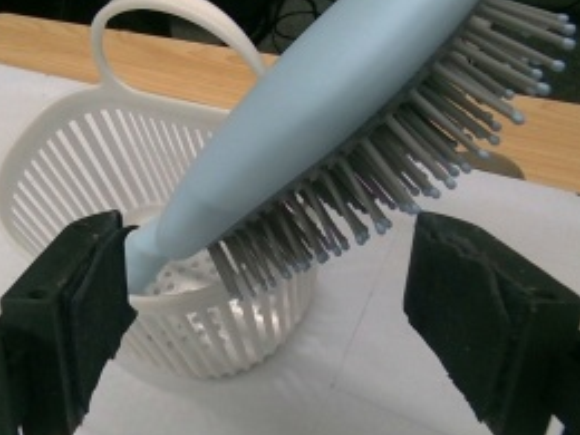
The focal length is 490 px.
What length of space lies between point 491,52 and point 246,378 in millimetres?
177

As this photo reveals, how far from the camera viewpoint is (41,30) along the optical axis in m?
0.492

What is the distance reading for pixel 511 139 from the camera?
335mm

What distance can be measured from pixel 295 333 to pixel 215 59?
0.933ft

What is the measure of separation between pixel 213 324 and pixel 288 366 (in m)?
0.068

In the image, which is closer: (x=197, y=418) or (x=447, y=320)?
(x=447, y=320)

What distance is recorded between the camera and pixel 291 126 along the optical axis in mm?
92

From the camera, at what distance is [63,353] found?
69 mm

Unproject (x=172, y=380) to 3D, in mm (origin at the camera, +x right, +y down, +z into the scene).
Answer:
(-57, 79, 228)

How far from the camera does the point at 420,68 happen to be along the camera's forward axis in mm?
90

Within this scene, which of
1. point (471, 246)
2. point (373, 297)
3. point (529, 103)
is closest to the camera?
point (471, 246)

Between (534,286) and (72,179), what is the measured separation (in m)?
0.219

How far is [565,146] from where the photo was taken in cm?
32.8

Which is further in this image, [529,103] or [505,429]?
[529,103]

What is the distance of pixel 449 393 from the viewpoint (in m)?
0.218

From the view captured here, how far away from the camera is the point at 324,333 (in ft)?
0.783

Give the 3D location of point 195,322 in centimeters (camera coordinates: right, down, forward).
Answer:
(-3.4, 3.8, 17.0)

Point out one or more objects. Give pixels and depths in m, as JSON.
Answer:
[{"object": "blue hairbrush", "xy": [337, 90], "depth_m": 0.085}]
